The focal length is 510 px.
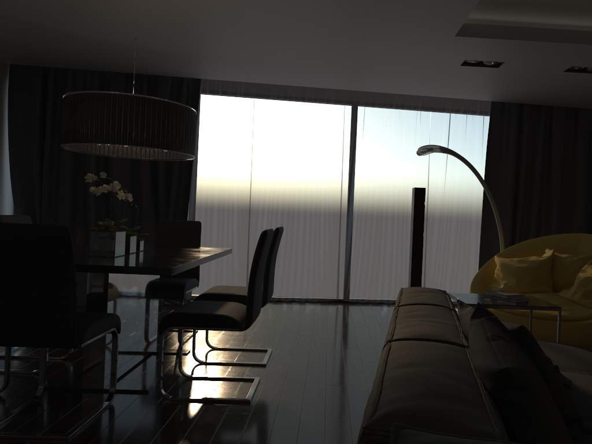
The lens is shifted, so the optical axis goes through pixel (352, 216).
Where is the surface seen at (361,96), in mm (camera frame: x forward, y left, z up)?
(6282, -114, 1491)

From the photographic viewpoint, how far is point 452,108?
255 inches

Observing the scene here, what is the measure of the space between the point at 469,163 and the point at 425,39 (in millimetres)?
1482

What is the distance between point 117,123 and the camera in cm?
294

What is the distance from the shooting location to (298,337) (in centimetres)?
440

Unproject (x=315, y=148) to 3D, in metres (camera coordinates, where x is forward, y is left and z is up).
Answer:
(6.21, 0.44, 0.83)

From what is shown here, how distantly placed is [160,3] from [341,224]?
3336 millimetres

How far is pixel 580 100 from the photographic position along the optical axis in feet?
18.9

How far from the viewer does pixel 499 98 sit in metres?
5.85

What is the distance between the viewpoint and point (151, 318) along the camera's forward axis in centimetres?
366

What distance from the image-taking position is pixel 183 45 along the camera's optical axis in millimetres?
4483

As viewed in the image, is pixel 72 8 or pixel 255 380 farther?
pixel 72 8

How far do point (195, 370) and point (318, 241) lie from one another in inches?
120

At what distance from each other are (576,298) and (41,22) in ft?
15.9

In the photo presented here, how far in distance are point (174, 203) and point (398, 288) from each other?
2.86m

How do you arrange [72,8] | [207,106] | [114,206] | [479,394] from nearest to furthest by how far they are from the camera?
[479,394]
[72,8]
[114,206]
[207,106]

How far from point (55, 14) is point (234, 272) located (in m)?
3.21

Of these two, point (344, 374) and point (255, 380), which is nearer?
point (255, 380)

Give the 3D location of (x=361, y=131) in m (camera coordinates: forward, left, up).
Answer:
(6.22, -0.12, 1.05)

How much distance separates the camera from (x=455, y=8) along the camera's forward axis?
136 inches

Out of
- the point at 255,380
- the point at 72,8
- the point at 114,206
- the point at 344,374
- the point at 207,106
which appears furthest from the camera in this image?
the point at 207,106

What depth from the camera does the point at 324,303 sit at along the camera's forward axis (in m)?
6.15
